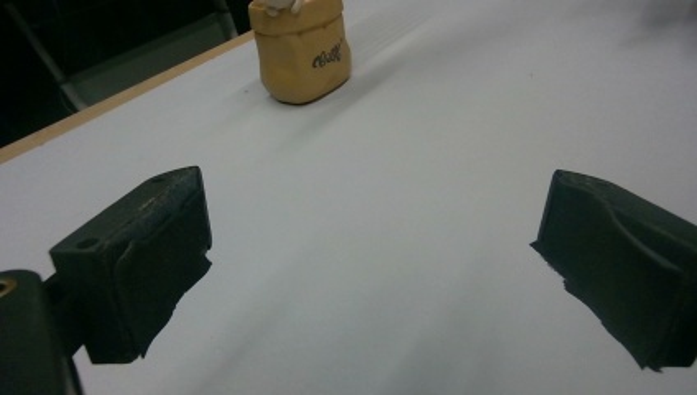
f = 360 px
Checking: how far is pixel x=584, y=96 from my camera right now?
About 25.9 centimeters
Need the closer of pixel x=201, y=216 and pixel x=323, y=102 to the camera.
Pixel x=201, y=216
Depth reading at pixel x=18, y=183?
About 29.1 centimeters
